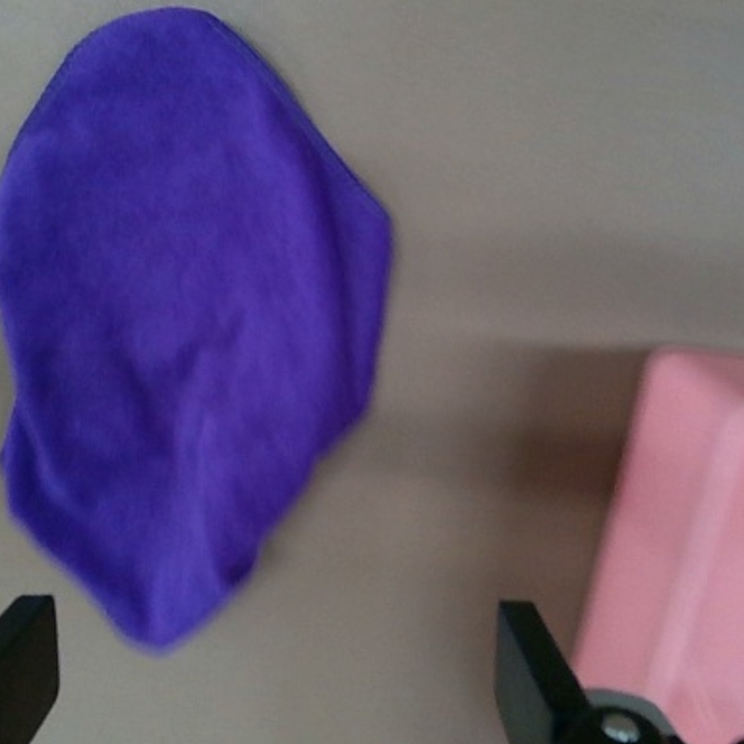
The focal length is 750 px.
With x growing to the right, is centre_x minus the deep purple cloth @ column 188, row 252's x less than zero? no
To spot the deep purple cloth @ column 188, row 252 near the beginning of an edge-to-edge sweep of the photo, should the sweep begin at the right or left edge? left
